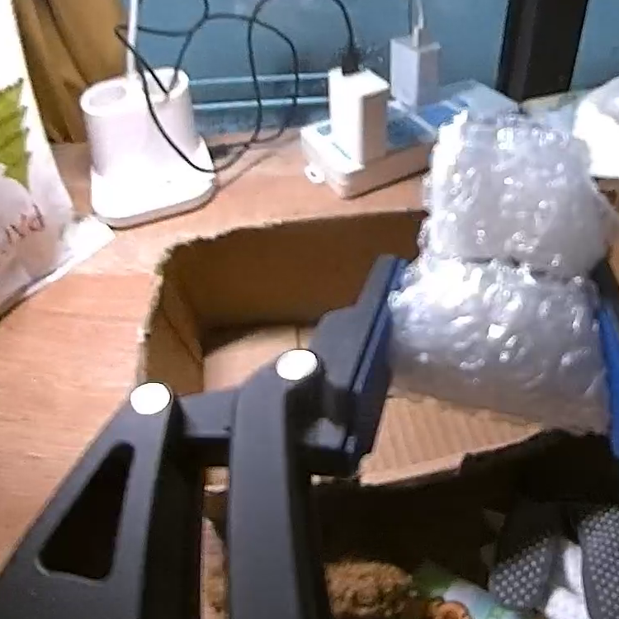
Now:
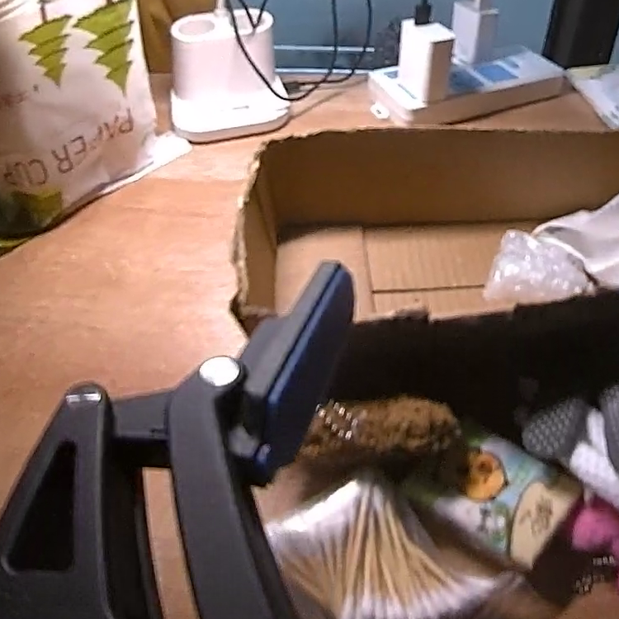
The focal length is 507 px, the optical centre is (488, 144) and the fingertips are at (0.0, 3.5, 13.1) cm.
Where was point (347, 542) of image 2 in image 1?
out of view
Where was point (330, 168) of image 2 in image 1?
[250, 267]
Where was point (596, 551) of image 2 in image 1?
out of view
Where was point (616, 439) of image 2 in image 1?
[596, 590]
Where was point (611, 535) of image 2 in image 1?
out of view
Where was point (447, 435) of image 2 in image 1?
[400, 599]
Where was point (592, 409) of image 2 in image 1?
[568, 543]
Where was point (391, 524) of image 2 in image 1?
out of view
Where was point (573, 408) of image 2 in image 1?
[545, 550]
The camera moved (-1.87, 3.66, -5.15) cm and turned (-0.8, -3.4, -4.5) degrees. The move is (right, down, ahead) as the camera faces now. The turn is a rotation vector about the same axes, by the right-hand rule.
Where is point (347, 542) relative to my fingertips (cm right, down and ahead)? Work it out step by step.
In image 1: out of view, so can't triangulate
Depth ≈ 13.8 cm
Right of the camera ≈ -5.2 cm
Down from the camera ≈ 14.6 cm
Offset = (right, down, depth) - fingertips = (-5.2, 14.6, 13.8) - (0.0, 3.5, 13.1) = (-5.2, 11.1, 0.7) cm
Between the fingers? no
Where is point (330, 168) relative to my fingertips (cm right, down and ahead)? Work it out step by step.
In image 1: (250, 267)
Lens distortion: too large to triangulate
Depth ≈ 29.2 cm
Right of the camera ≈ -9.5 cm
Down from the camera ≈ 1.4 cm
Offset = (right, down, depth) - fingertips = (-9.5, 1.4, 29.2) - (0.0, 3.5, 13.1) = (-9.5, -2.1, 16.1) cm
Between the fingers? no
